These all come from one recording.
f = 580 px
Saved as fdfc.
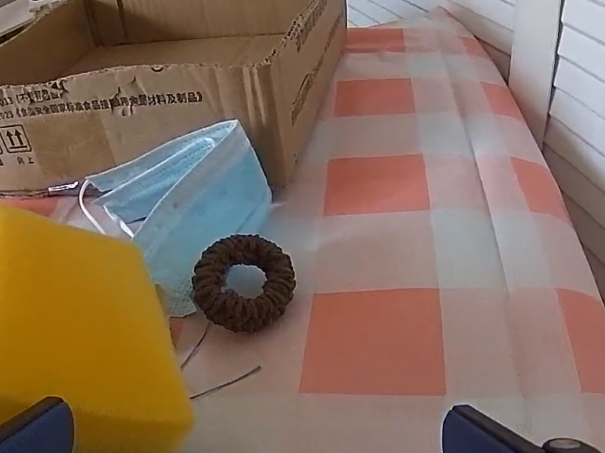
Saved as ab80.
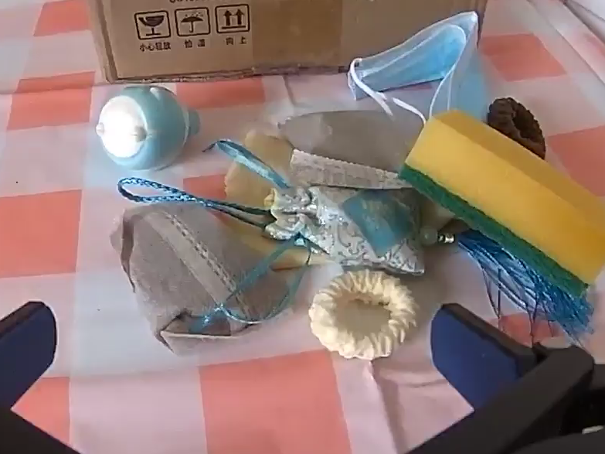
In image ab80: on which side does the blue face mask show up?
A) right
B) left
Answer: A
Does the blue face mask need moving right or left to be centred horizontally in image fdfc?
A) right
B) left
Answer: A
